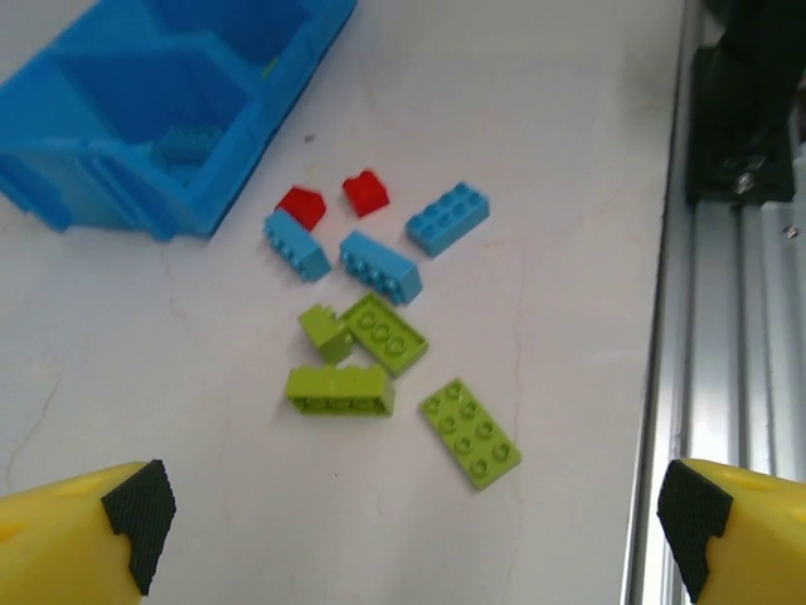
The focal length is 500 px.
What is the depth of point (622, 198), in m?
0.389
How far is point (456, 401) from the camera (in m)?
0.310
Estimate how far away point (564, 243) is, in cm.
37.4
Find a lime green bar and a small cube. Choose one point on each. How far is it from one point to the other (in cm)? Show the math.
Lime green bar: pixel (485, 453), depth ≈ 28.8 cm
Small cube: pixel (365, 189), depth ≈ 42.2 cm
Gap across the image ≈ 20.0 cm
Depth gap = 42.2 − 28.8 = 13.4 cm
Distance = √(gap across the image² + depth gap²) = √(20.0² + 13.4²) = 24.1 cm
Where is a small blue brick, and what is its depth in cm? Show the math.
Pixel: (448, 219)
Opposite edges: (416, 242), (481, 194)
Apparent span = √((481 − 416)² + (242 − 194)²) = 81 px
Real span ≈ 6.6 cm
Depth = focal length × real span / apparent span = 500 × 6.6 / 81 = 40.7 cm
